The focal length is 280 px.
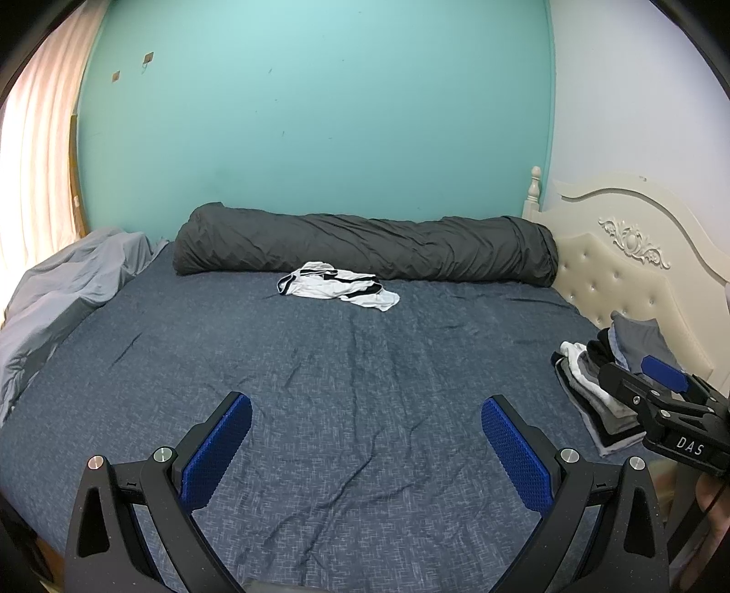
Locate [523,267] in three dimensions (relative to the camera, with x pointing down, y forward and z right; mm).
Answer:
(-198, 1041, 673)

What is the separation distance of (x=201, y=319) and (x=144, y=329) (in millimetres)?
217

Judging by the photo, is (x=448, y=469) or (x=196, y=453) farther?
(x=448, y=469)

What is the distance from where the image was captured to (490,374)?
2.227 ft

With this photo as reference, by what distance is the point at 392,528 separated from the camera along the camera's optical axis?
1.147ft

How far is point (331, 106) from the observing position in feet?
3.263

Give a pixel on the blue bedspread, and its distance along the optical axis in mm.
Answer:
[365,388], 631 mm

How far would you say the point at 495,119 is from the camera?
0.992 meters

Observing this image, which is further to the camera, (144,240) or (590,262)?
(144,240)

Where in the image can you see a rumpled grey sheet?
(69, 278)

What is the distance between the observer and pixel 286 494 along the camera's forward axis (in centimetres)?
39.4

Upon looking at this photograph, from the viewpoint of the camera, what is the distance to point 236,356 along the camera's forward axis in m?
0.679

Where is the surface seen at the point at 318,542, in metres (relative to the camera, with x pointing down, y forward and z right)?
(0.352, 0.322, -0.071)

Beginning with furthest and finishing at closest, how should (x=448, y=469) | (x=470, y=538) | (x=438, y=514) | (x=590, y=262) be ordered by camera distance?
(x=590, y=262), (x=448, y=469), (x=438, y=514), (x=470, y=538)

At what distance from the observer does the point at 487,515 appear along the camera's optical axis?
0.355 metres

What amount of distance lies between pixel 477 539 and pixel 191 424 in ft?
1.911

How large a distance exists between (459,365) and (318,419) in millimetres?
394

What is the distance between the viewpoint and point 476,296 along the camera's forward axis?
1.024 meters

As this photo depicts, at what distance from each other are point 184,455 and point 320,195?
130.1 cm

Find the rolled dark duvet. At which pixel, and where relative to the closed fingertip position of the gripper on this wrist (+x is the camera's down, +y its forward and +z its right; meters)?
[365, 249], offset (-0.287, 0.945, 0.006)
